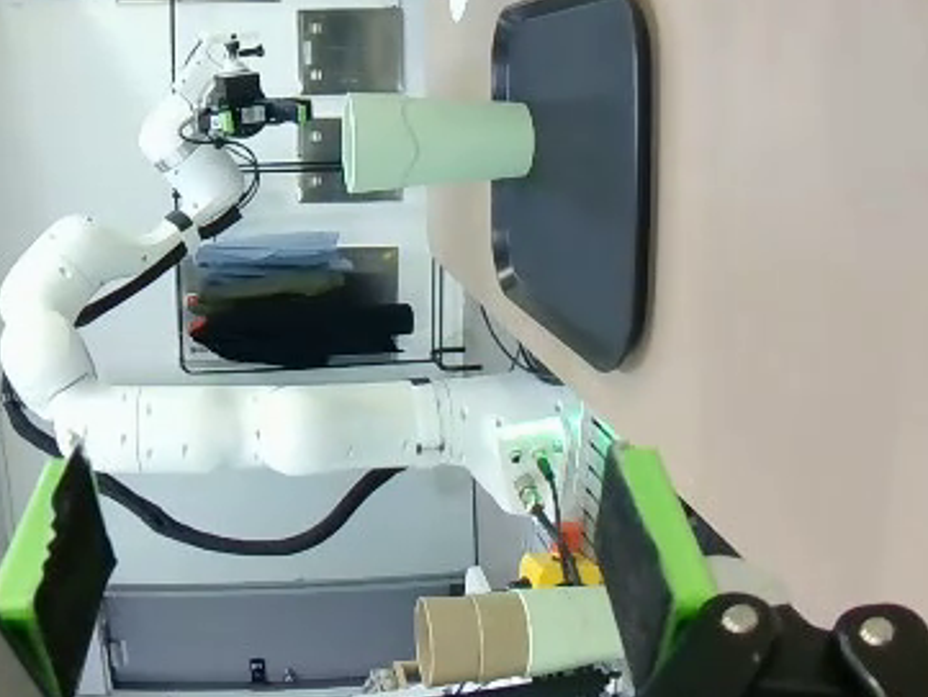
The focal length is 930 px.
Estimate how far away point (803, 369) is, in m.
0.387
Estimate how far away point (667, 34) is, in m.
0.526
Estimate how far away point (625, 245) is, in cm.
57.1
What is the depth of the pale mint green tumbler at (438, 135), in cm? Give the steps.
True size ≈ 6.9 cm
Endpoints: (438, 101), (438, 183)
Size in pixels = 183 - 101 = 82 px
Distance = focal length * true size / size in pixels = 930 * 6.9 / 82 = 78.3 cm
